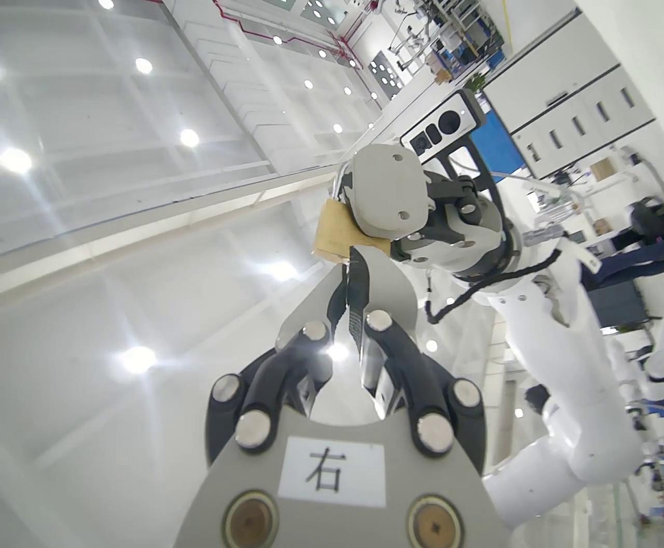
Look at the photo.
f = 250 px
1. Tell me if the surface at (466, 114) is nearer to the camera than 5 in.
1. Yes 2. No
2
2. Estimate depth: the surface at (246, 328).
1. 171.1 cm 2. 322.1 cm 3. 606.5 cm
2
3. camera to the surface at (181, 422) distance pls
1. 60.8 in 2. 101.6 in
2
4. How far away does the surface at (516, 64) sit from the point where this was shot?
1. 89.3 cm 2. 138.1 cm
2
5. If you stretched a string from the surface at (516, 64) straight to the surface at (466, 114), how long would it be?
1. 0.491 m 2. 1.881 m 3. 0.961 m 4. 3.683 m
2
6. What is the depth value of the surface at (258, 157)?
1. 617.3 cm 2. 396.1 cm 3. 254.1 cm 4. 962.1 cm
2
